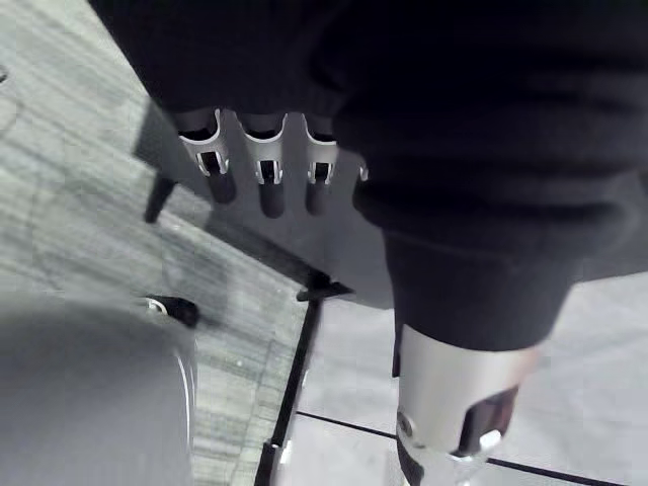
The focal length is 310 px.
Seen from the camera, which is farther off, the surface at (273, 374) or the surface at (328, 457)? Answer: The surface at (273, 374).
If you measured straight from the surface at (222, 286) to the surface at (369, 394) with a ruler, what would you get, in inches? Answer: About 15.7 inches.
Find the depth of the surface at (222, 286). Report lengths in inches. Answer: About 27.9 inches.
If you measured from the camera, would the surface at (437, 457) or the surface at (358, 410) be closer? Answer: The surface at (437, 457).
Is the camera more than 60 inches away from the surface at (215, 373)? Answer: Nope.
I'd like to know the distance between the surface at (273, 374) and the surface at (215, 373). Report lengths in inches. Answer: About 5.7 inches.
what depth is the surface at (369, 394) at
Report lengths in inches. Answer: About 24.0 inches.
